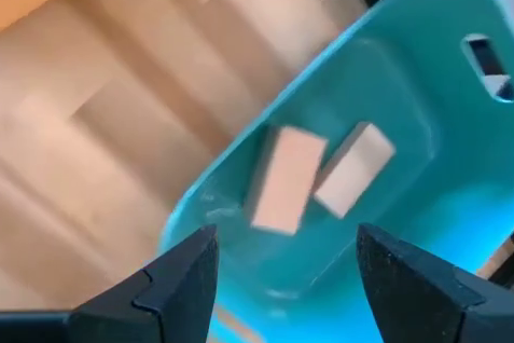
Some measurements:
**Question:** what move, relative to the hand itself, reaches the tan block near (x=293, y=147)
No need to be exact. Say it as you would aloud.
**Answer:** one centimetre to the right, zero centimetres up, ten centimetres forward

**Question:** Let me know the depth of the teal bin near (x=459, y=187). No need to be exact. Say it as you would aloud.
**Answer:** twenty-four centimetres

**Question:** does the tool need to go right to center on the teal bin
**Answer:** yep

